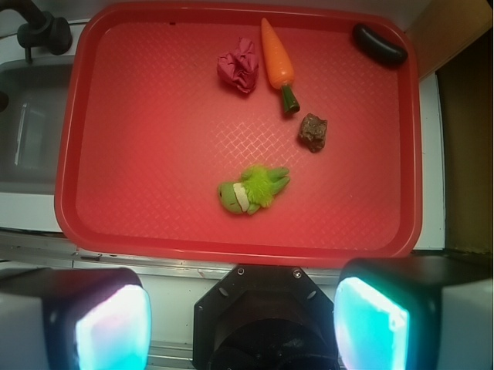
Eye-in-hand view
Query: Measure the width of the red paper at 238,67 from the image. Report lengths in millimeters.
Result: Around 44 millimeters across.
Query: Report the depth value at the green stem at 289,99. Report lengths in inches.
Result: It's 11.0 inches away.
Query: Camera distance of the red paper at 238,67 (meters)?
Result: I'd say 0.273 meters.
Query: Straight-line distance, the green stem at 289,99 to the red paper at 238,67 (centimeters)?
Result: Roughly 6.5 centimeters.
